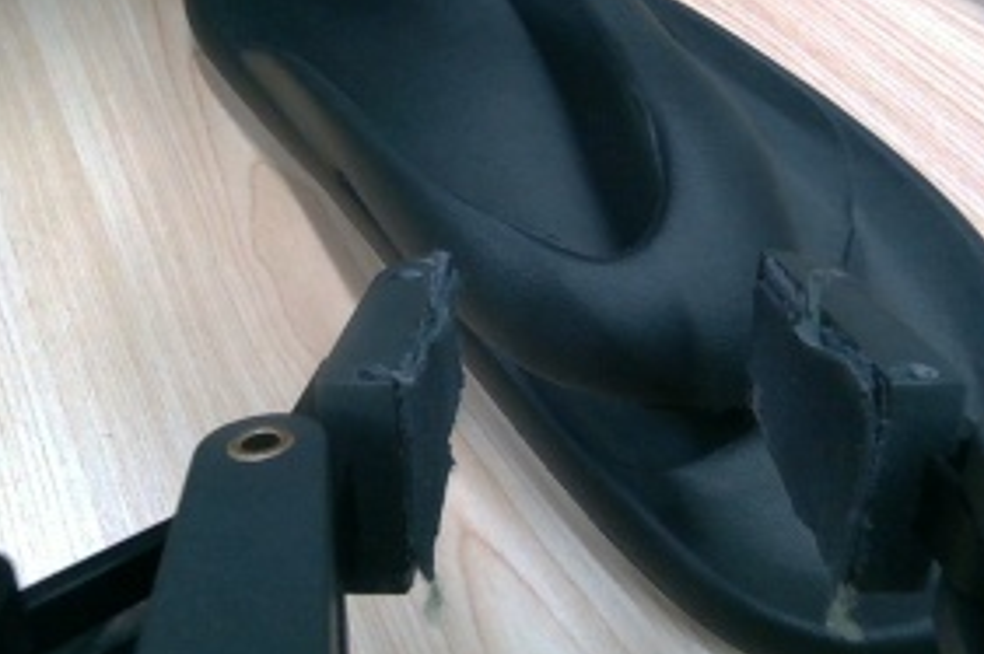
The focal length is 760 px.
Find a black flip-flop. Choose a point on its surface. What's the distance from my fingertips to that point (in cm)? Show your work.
Where the fingertips would meet: at (604, 330), depth: about 11.2 cm
Black flip-flop: at (499, 33), depth: about 20.4 cm
Forward = object depth - fingertip depth = 20.4 - 11.2 = 9.2 cm
Right of the fingertips: about -2.1 cm
Down from the fingertips: about -7.3 cm
Total distance = sqrt(forward^2 + right^2 + down^2) = sqrt(9.2^2 + (-2.1)^2 + (-7.3)^2) = 11.9 cm
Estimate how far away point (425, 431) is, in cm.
8.1
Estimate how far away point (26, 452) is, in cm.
18.8
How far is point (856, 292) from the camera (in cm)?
9.2
